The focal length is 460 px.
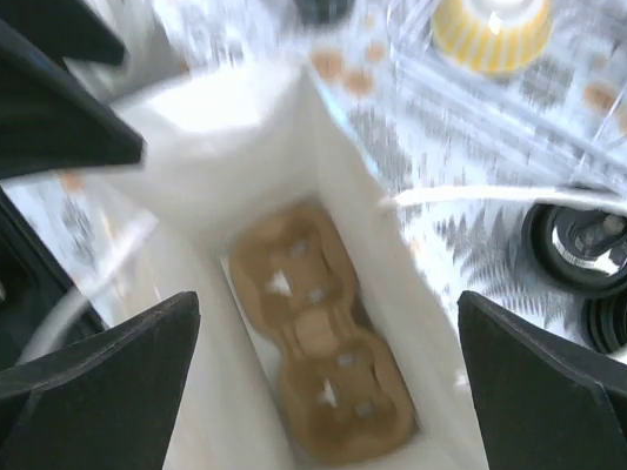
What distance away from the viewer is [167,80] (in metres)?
0.366

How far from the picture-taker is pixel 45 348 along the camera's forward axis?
44.5 centimetres

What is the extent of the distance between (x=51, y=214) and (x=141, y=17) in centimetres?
24.6

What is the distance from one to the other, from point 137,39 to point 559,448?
1.163ft

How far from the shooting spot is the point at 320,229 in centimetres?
39.5

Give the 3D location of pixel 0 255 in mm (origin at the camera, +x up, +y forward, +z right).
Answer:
(-21, 463, -309)

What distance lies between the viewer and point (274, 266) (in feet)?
1.379

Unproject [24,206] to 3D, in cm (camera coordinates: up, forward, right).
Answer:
(2.9, 47.7, -29.3)

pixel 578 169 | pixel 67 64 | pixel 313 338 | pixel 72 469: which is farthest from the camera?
pixel 578 169

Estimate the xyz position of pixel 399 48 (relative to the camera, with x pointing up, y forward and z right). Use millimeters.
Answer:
(197, 488, 91)

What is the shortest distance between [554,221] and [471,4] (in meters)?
0.224

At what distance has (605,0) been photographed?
486 mm

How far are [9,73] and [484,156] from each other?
1.359 feet

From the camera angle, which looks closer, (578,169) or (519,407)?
(519,407)

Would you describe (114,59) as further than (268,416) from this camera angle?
No

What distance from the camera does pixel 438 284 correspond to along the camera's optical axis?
1.426 ft

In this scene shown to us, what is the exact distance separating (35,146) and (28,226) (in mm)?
374

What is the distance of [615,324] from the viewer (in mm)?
359

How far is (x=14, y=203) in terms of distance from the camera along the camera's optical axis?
1.568ft

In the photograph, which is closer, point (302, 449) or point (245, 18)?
point (302, 449)

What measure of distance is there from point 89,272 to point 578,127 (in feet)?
1.669

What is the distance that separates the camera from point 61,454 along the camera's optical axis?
7.5 centimetres

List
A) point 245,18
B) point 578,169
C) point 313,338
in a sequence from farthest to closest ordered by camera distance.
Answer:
1. point 245,18
2. point 578,169
3. point 313,338
